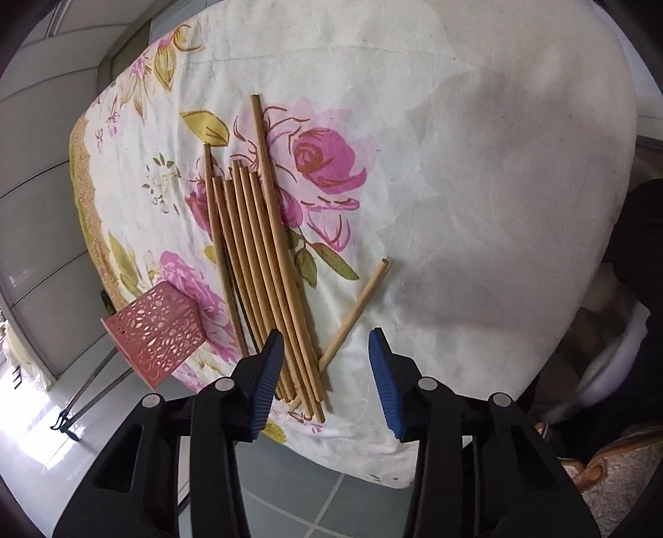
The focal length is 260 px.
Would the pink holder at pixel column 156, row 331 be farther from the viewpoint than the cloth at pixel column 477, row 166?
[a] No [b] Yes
b
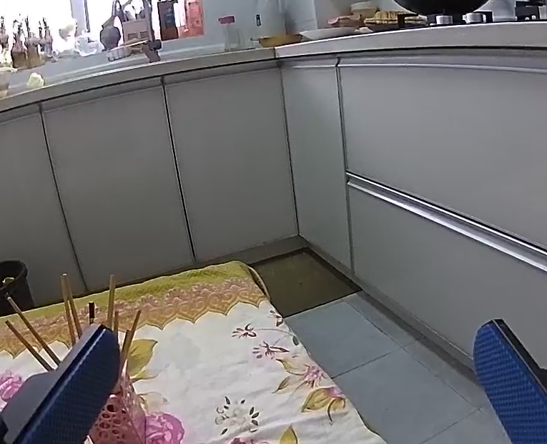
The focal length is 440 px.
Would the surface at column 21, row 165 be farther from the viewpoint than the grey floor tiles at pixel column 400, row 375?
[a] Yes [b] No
a
